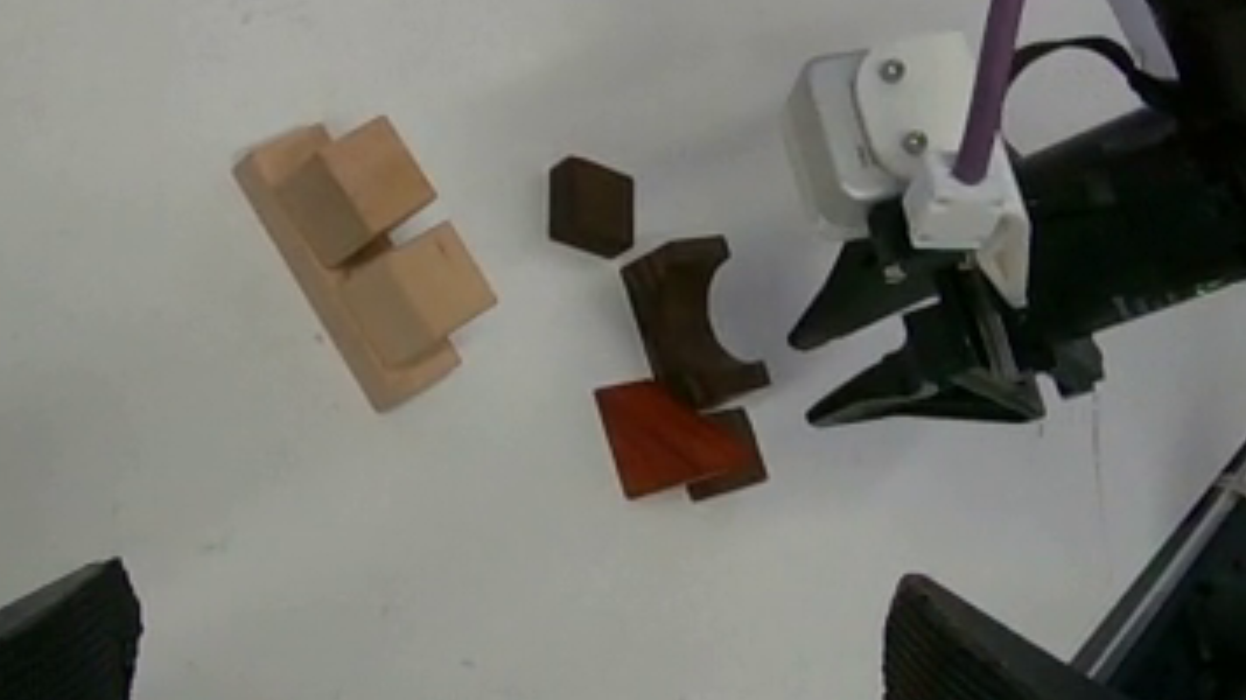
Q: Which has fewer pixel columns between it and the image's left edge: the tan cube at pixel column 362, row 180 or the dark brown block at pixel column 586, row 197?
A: the tan cube
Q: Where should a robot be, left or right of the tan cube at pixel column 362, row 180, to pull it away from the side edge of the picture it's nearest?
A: right
